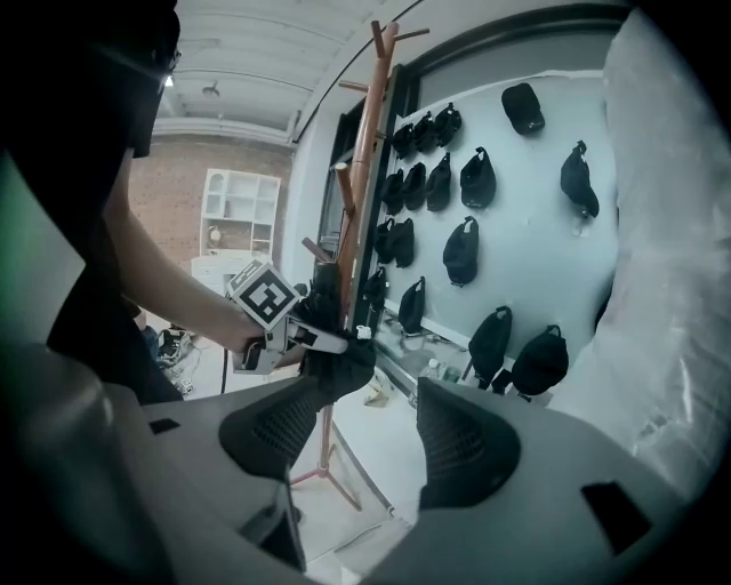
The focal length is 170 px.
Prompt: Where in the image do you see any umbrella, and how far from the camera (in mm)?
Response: I can't tell, because I don't see any umbrella.

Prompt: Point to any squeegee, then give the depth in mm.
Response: This photo doesn't show any squeegee.

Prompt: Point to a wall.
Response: (x=521, y=254)

